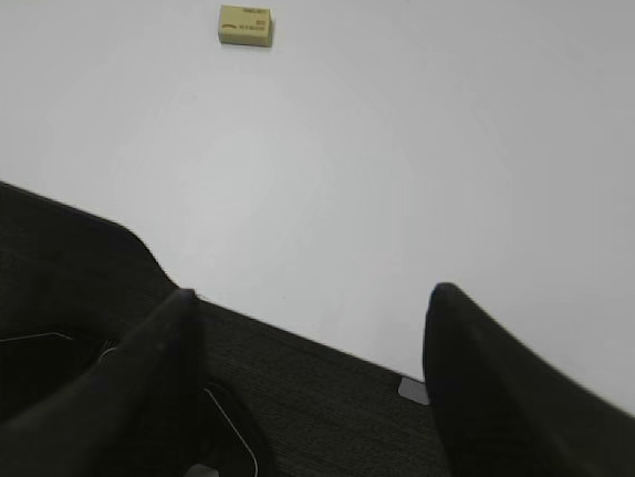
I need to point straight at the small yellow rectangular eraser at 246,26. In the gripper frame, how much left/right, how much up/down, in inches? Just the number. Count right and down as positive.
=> (-1.6, -1.5)
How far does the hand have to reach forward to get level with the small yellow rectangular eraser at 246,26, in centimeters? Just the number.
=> 26.0
